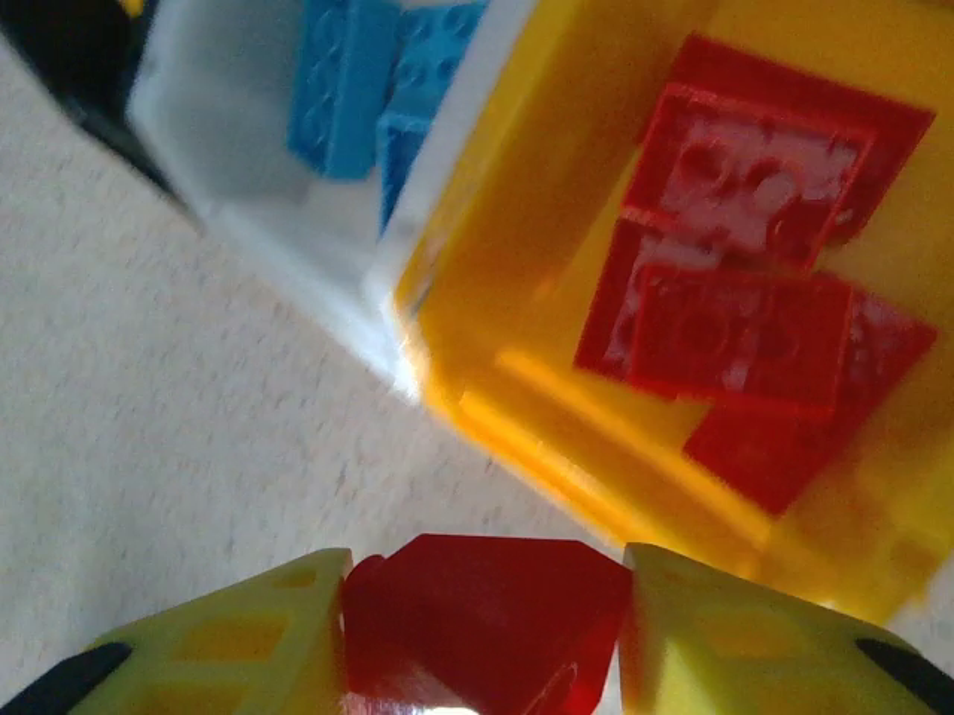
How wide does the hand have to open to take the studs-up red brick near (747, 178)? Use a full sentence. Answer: The width of the studs-up red brick near (747, 178) is 3.4 cm.
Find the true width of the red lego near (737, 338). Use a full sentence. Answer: The width of the red lego near (737, 338) is 3.2 cm.
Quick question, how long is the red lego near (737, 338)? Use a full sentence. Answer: A ruler laid along the red lego near (737, 338) would read about 4.7 cm.
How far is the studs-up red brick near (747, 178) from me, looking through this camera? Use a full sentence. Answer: The depth at the studs-up red brick near (747, 178) is 13.9 cm.
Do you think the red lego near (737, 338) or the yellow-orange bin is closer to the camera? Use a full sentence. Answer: Of the red lego near (737, 338) and the yellow-orange bin, the shallower in depth is the red lego.
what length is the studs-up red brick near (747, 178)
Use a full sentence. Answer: Tip to tip, the studs-up red brick near (747, 178) measures about 4.7 cm.
